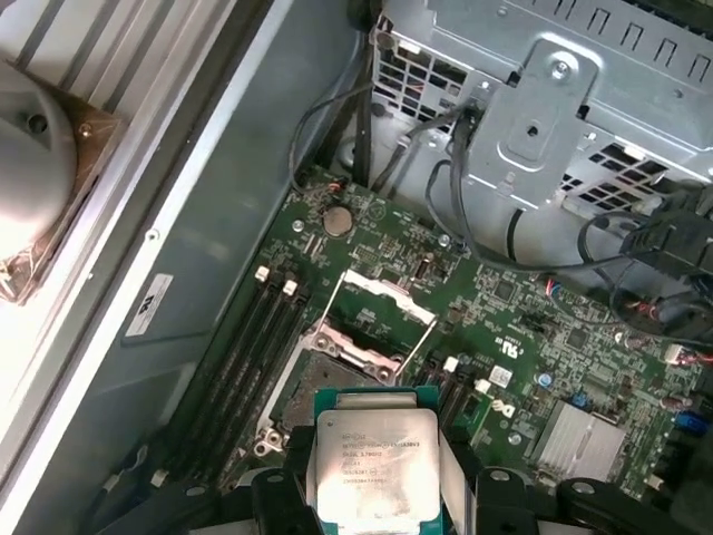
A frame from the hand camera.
From the lens, the white tag at x=148, y=302 is about 0.193 meters away.
From the lens, the green board at x=535, y=334 is about 0.298 meters away.
From the lens, the cpu cover at x=390, y=293 is about 0.301 meters away.
From the lens, the spot at x=18, y=186 is about 0.288 meters away.
From the lens, the case wall at x=211, y=212 is about 0.207 meters away.
From the lens, the spot at x=641, y=259 is about 0.249 meters away.
